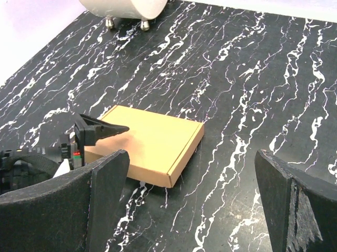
Is the gripper going to be short of the box located at 153,142 even after moving 3.2 inches in the direction it points? Yes or no?
Answer:
Yes
Side of the box located at 153,142 with respect to the end effector: left or right?
Answer:
Left
